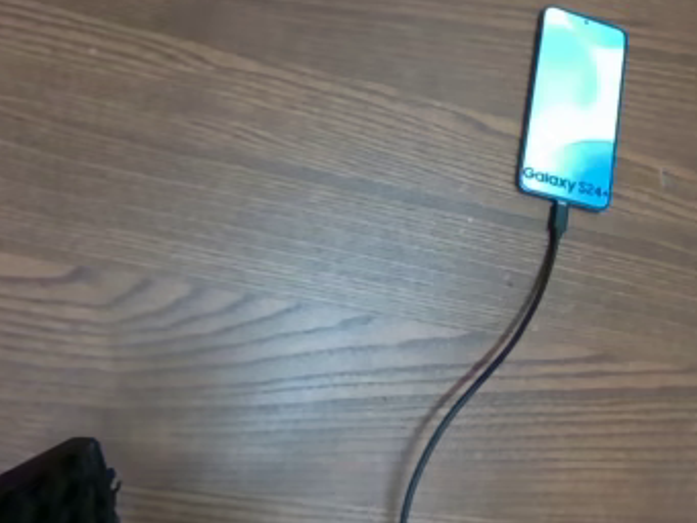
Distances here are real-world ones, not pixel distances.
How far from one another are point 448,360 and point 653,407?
162 millimetres

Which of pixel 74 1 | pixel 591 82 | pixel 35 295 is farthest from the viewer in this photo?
pixel 591 82

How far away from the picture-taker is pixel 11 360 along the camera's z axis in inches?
16.12

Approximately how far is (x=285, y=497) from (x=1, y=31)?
339mm

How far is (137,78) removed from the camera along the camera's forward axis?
44.8 cm

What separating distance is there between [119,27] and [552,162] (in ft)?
1.023

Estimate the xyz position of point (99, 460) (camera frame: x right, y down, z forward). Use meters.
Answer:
(-0.034, 0.028, 0.098)

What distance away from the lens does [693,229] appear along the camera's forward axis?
1.638 ft

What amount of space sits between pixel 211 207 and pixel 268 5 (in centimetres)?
15.1

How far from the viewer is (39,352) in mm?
413

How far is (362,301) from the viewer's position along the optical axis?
44.6 cm

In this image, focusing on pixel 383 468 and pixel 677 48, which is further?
pixel 677 48

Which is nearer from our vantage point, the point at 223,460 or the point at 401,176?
the point at 223,460

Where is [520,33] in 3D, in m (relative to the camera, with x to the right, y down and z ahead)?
(0.135, -0.179, 0.502)

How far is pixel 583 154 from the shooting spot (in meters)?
0.484

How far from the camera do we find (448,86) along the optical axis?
484 millimetres

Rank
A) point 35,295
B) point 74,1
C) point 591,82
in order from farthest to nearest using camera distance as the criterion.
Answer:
point 591,82
point 74,1
point 35,295

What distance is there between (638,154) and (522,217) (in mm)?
119

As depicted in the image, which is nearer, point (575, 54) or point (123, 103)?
point (123, 103)

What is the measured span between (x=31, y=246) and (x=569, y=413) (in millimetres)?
363

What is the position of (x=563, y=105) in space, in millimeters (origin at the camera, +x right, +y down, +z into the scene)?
(164, -120, 489)

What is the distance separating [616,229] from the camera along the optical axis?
0.487 m

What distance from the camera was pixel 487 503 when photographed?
437 millimetres
